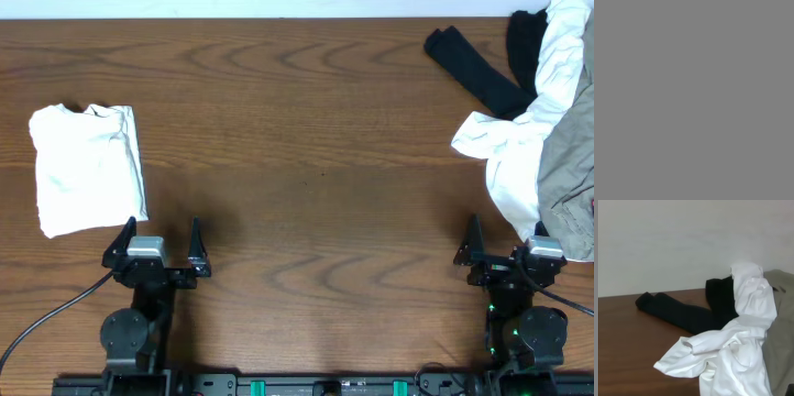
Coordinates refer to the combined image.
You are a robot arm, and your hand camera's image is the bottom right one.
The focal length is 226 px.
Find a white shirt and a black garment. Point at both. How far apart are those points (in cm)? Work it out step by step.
White shirt: pixel (737, 369), depth: about 30.7 cm
Black garment: pixel (685, 313), depth: about 46.5 cm
Offset across the image: about 10.2 cm
Depth offset = 46.5 - 30.7 = 15.8 cm
Straight-line distance = sqrt(offset across the image^2 + depth offset^2) = sqrt(10.2^2 + 15.8^2) = 18.8 cm
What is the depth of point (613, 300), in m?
0.589
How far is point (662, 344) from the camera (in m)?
0.414
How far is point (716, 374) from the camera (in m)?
0.307
